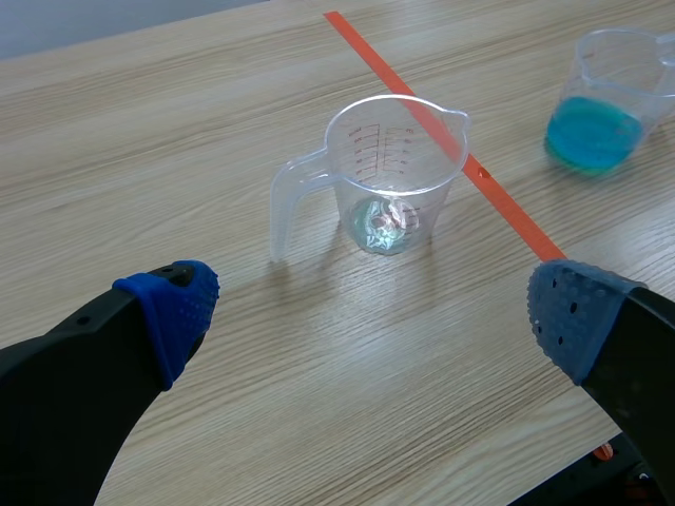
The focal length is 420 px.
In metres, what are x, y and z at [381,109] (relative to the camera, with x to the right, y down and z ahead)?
(0.029, -0.109, 0.296)

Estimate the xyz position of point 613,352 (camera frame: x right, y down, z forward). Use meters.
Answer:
(0.056, 0.019, 0.084)

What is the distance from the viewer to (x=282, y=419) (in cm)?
25.9

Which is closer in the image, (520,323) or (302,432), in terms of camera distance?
(302,432)

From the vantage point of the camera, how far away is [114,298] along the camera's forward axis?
0.08m

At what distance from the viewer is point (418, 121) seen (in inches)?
11.70

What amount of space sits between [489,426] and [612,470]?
0.07 meters

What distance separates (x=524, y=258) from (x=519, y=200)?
6.0cm

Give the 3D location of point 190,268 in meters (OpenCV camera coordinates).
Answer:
(-0.037, 0.002, 0.102)

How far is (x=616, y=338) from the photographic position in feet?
0.27

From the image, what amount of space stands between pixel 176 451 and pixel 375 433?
0.12 meters

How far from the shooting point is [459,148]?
27.2 cm

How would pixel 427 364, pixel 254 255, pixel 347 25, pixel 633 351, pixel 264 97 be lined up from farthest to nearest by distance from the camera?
pixel 347 25 > pixel 264 97 > pixel 254 255 > pixel 427 364 > pixel 633 351

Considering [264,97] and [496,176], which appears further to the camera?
[264,97]

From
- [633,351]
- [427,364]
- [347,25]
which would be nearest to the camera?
[633,351]

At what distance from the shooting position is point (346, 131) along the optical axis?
0.30 metres

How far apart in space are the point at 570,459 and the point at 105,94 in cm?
52.1

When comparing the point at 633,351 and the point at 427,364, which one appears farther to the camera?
the point at 427,364

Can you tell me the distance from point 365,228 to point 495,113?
0.737ft

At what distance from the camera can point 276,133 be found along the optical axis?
1.316 ft

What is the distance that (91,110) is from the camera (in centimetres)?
42.0

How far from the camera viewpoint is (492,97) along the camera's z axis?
1.418ft

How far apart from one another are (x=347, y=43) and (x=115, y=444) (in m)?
0.50
